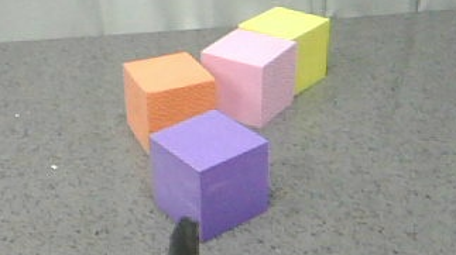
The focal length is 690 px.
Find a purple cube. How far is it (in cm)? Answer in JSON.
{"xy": [208, 161], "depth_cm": 44.7}
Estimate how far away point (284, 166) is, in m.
0.55
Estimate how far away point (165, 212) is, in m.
0.50
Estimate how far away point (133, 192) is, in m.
0.53
